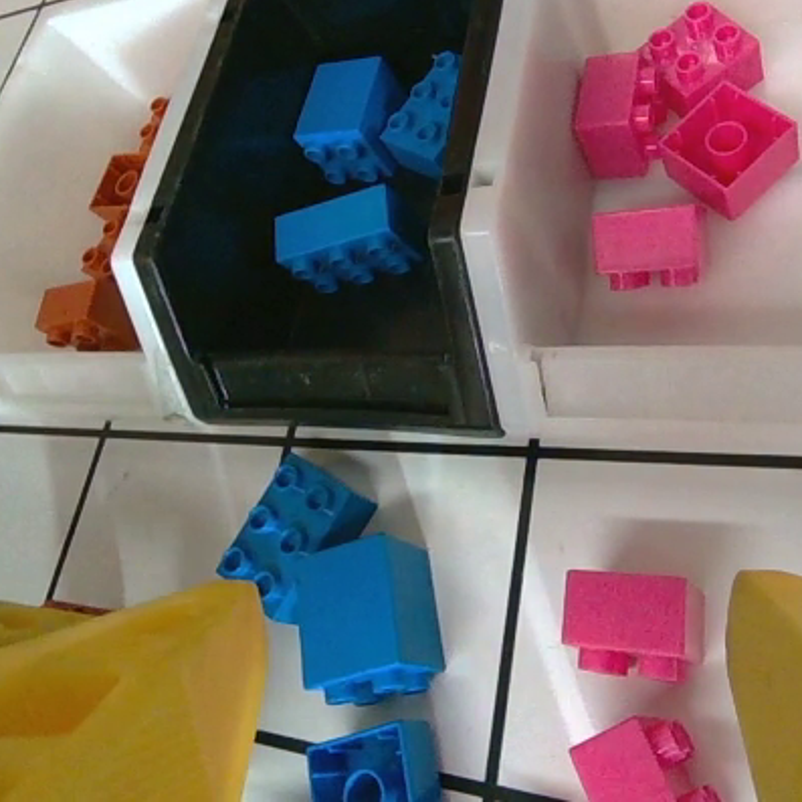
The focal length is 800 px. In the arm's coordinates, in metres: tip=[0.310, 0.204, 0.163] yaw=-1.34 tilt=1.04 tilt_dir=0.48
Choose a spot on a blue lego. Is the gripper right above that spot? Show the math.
Blue lego: at (368, 615)
Where the gripper would land: (709, 710)
Error right in the picture ≈ -0.087 m
Error up in the picture ≈ 0.027 m
Picture right, in the arm's axes = (cos(yaw), sin(yaw)) = (cos(-1.34), sin(-1.34)) = (0.229, -0.973)
Picture up, in the arm's axes = (-sin(yaw), cos(yaw)) = (0.973, 0.229)
Move = error right × picture right + error up × picture up = -0.087 × (0.229, -0.973) + 0.027 × (0.973, 0.229) = (0.006, 0.091) m
New position = tip + move = (0.310, 0.204) + (0.006, 0.091) = (0.316, 0.295) m
Distance to move = √(0.006² + 0.091²) = 0.091 m
Lined up (within 0.02 m)? 0.091 ≥ 0.02, so no
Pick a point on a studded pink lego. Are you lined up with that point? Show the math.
Studded pink lego: at (625, 619)
Where the gripper would land: (709, 710)
Error right in the picture ≈ -0.013 m
Error up in the picture ≈ 0.019 m
Picture right, in the arm's axes = (cos(yaw), sin(yaw)) = (cos(-1.34), sin(-1.34)) = (0.229, -0.973)
Picture up, in the arm's axes = (-sin(yaw), cos(yaw)) = (0.973, 0.229)
Move = error right × picture right + error up × picture up = -0.013 × (0.229, -0.973) + 0.019 × (0.973, 0.229) = (0.016, 0.017) m
New position = tip + move = (0.310, 0.204) + (0.016, 0.017) = (0.326, 0.221) m
Distance to move = √(0.016² + 0.017²) = 0.023 m
Lined up (within 0.02 m)? 0.023 ≥ 0.02, so no
